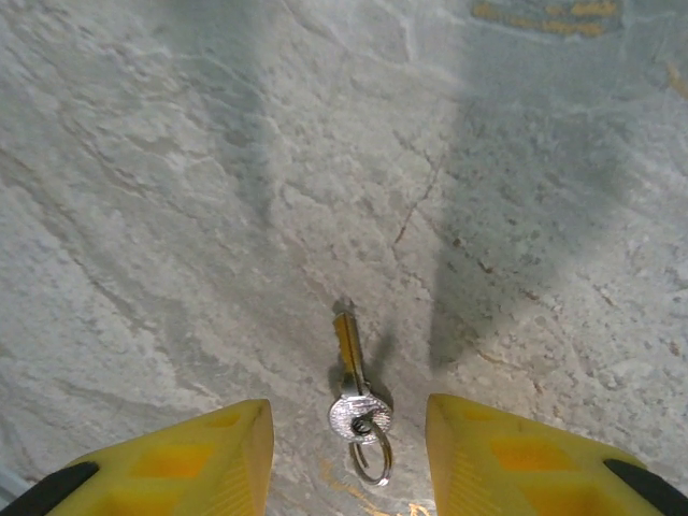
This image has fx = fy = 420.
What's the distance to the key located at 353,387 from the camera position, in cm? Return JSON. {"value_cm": 10.1}
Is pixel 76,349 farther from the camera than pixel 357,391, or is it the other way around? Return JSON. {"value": "pixel 76,349"}
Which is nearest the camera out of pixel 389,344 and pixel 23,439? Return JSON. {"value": "pixel 389,344"}
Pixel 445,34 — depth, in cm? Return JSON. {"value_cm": 7.5}
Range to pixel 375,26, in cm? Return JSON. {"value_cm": 7.7}
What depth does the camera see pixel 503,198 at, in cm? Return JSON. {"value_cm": 8.1}
